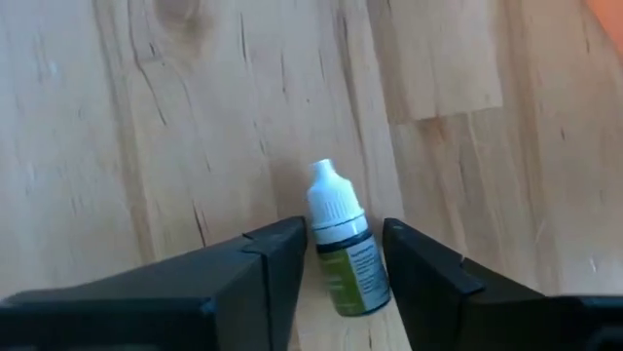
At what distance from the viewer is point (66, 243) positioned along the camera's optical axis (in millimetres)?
97

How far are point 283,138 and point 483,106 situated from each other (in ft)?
0.219

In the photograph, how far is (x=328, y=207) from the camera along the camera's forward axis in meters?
0.087

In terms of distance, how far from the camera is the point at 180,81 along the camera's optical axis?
0.099 m

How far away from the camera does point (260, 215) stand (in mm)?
100

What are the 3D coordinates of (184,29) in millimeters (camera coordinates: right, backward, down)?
(-42, -99, -46)

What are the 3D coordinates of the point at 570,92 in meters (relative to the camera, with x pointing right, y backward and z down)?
(0.085, -0.106, -0.028)

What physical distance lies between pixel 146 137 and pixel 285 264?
60 millimetres

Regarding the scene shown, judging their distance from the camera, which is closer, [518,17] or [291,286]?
[291,286]

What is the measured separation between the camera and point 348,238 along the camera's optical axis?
0.087m

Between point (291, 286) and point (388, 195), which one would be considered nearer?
point (291, 286)

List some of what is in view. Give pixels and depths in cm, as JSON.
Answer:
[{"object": "white pointed cap", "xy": [334, 200], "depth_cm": 8.7}]

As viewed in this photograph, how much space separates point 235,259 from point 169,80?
6.7 centimetres

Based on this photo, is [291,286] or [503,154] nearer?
[291,286]

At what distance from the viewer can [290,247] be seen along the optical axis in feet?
0.269

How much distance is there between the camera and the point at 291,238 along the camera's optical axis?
0.275ft

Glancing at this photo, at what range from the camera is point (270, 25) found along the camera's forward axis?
0.329 ft

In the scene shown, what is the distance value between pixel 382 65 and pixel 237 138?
0.171 ft
